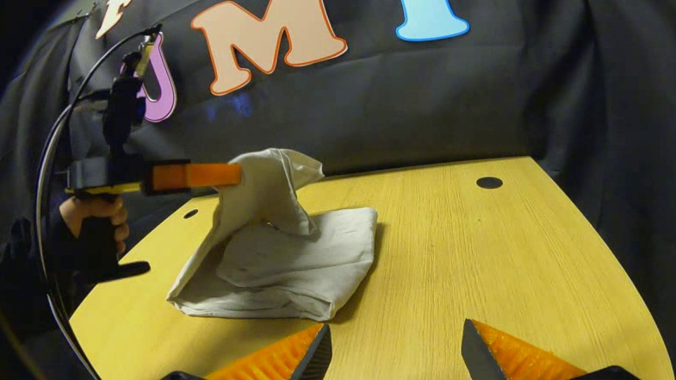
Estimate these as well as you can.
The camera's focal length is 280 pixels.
What is the distance between the wooden table at (x=494, y=267) and the cream-white trousers at (x=288, y=263), measured point to point? A rough figure will do. Reply in plain English. The distance of the wooden table at (x=494, y=267) from the cream-white trousers at (x=288, y=263) is about 0.29 meters.
How far is pixel (x=400, y=270) from me, looking through this camera? A rough figure will do. Reply in plain English. The distance between the camera and pixel (x=400, y=270) comes out to 0.36 meters.
How far is the wooden table at (x=494, y=267) from me, looking through this camera? A rough figure will do. Reply in plain English. From the lens, the wooden table at (x=494, y=267) is about 0.30 meters away.
How far is the cream-white trousers at (x=288, y=263) from where the picture was taken? A rough figure will do. Reply in plain English. From the viewpoint of this photo, the cream-white trousers at (x=288, y=263) are 0.38 meters away.
How far into the scene is pixel (x=351, y=203), counting from the camera? A rough figure will do. Reply in plain English. The range from the camera to pixel (x=351, y=203) is 0.60 meters.
Is pixel (x=193, y=302) or is pixel (x=412, y=45) the farther one from the camera? Reply in plain English. Of pixel (x=193, y=302) and pixel (x=412, y=45), the more remote from the camera is pixel (x=412, y=45).
Give the 3D distance separating pixel (x=173, y=118) and pixel (x=400, y=270). A rough figure will do. Reply in plain English. distance from pixel (x=173, y=118) to pixel (x=400, y=270) is roughly 0.84 meters
Who is nearer to the camera, pixel (x=502, y=247) or pixel (x=381, y=151)? Reply in plain English. From the camera's viewpoint, the closer of pixel (x=502, y=247) and pixel (x=381, y=151) is pixel (x=502, y=247).
